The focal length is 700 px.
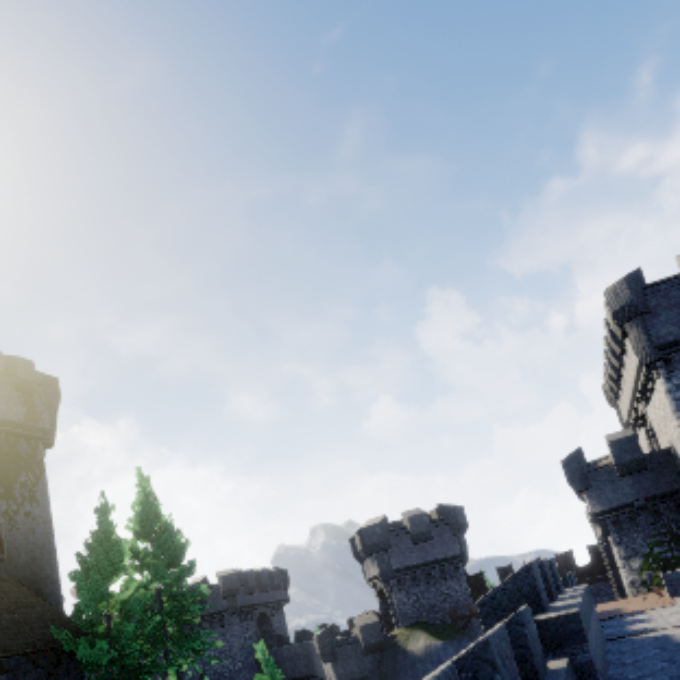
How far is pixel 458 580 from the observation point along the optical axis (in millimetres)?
43638

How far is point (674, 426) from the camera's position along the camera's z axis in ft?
101

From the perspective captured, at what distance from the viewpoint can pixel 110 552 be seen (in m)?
28.0

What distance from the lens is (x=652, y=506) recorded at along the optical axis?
109 feet

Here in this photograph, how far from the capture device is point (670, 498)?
109ft

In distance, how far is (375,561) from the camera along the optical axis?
4406 cm

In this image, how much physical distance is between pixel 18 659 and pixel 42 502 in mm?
10039

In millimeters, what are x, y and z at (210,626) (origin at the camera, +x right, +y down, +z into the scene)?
(-10662, 23770, 54309)

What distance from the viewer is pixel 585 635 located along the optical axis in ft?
36.4

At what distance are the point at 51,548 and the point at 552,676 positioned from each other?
31.1 meters

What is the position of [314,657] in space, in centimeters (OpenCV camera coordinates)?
(-189, 2384, 4909)

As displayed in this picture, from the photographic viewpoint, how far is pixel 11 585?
29.1 m

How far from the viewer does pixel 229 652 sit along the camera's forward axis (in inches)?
2097

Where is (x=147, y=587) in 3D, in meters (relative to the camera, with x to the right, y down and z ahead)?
(-9.13, 11.85, 31.51)
